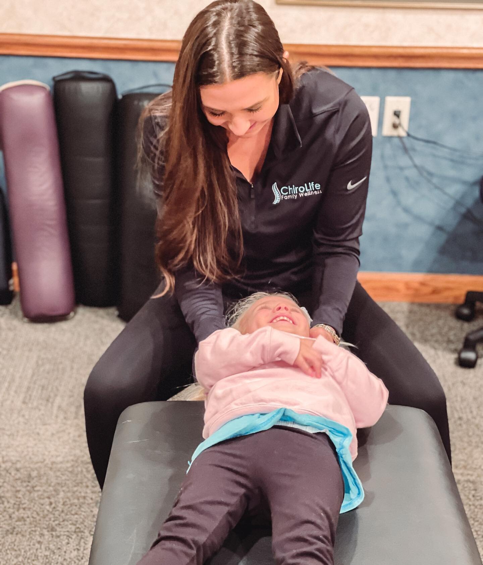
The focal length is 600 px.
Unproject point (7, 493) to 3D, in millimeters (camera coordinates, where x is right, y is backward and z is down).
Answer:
(-582, -1483, 525)

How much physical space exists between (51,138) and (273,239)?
3.60 ft

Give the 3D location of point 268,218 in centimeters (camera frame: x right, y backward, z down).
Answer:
(6, -129, -14)

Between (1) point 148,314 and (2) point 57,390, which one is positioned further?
(2) point 57,390

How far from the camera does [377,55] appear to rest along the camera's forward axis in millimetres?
1997

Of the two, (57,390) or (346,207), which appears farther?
(57,390)

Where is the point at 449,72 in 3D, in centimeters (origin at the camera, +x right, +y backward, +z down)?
(71, -203, -71)

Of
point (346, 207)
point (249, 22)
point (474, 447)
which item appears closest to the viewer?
point (249, 22)

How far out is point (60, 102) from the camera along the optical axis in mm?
2039

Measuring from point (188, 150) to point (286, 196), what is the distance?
24 cm

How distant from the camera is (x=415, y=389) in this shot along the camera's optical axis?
3.81ft

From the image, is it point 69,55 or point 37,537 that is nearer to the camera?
point 37,537

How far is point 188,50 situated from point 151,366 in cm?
61

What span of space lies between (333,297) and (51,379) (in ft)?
3.43

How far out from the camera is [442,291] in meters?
2.37

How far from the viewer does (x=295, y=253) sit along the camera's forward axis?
1.39 meters

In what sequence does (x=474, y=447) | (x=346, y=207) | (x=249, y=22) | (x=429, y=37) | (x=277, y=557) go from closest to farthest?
(x=277, y=557)
(x=249, y=22)
(x=346, y=207)
(x=474, y=447)
(x=429, y=37)

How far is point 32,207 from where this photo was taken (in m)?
2.08

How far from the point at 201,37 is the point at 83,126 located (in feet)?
3.84

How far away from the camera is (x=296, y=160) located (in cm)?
126

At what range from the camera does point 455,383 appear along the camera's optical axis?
1.90 m

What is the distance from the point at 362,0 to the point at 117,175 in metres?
1.01

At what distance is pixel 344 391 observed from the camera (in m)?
1.06
